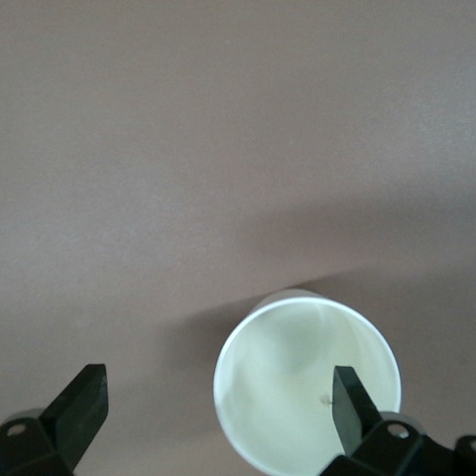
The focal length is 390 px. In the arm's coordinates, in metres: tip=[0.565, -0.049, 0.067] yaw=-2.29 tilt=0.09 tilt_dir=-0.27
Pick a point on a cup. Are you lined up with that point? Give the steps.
Cup: at (279, 357)
Where the gripper would land: (219, 387)
Offset right in the image ~ 0.028 m
Offset up in the image ~ -0.008 m (measured in the arm's xy plane; from this camera angle, the point appears above the landing spot)
Image right, in the arm's axes = (cos(yaw), sin(yaw)) = (cos(-2.29), sin(-2.29)) = (-0.659, -0.752)
Image up, in the arm's axes = (-sin(yaw), cos(yaw)) = (0.752, -0.659)
Move = offset right * image right + offset up * image up = 0.028 * (-0.659, -0.752) + (-0.008) * (0.752, -0.659) = (-0.024, -0.016) m
New position = tip + move = (0.565, -0.049) + (-0.024, -0.016) = (0.541, -0.065) m
Distance to move = sqrt((-0.024)**2 + (-0.016)**2) = 0.029 m
Lined up (within 0.02 m)? 0.029 >= 0.02, so no
